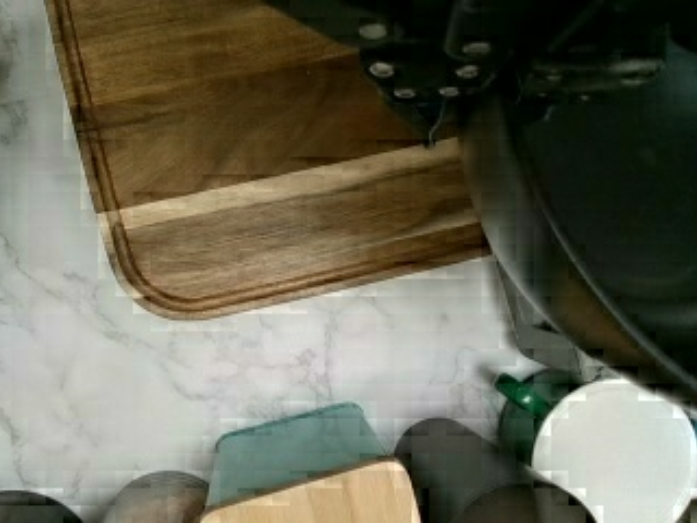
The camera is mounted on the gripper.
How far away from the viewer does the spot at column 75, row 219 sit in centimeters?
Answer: The depth is 47.3 centimetres.
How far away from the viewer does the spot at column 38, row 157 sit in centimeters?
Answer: The depth is 46.9 centimetres.
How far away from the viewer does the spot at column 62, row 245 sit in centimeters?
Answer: The depth is 47.3 centimetres.
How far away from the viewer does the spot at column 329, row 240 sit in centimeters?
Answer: The depth is 48.4 centimetres.
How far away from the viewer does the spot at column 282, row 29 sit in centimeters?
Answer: The depth is 47.3 centimetres.
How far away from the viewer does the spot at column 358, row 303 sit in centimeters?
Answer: The depth is 49.5 centimetres.
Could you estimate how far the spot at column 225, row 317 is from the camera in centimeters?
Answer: Close to 48.6 centimetres.
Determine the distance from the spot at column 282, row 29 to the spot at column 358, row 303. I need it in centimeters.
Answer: Estimated: 20.4 centimetres.
